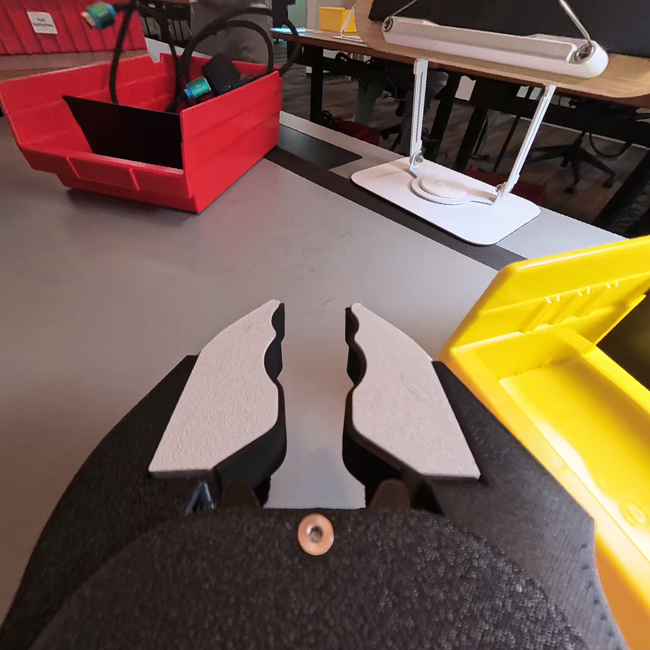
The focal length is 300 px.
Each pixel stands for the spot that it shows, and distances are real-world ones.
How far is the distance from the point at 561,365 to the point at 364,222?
24.2 centimetres

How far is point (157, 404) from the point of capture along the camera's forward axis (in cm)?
7.5

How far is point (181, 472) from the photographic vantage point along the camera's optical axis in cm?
6.1

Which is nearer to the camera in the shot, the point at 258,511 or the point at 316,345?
the point at 258,511

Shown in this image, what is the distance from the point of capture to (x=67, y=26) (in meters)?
0.627

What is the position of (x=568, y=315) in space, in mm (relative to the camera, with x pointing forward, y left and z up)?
(189, -149, 6)

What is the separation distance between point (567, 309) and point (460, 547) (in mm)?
183

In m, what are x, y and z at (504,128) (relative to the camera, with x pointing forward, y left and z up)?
(3.212, -1.874, 2.071)

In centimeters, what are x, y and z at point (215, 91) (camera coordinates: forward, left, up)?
(41.3, 15.5, 32.6)

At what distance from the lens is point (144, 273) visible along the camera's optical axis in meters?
0.271

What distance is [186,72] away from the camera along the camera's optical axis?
18.17 inches

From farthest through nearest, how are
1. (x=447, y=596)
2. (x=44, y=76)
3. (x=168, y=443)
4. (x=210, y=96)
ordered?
(x=210, y=96) → (x=44, y=76) → (x=168, y=443) → (x=447, y=596)

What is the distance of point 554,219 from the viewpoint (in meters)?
0.401

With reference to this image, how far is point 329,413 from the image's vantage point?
19.5 cm

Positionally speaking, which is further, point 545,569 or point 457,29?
point 457,29

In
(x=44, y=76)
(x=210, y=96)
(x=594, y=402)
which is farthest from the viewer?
(x=210, y=96)

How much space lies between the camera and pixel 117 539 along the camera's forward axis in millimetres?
50

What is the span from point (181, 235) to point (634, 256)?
1.185ft

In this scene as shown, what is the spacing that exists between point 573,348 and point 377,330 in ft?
0.665

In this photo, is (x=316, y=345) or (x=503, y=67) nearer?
(x=316, y=345)

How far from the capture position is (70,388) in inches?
7.53

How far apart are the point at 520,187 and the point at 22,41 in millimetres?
1963
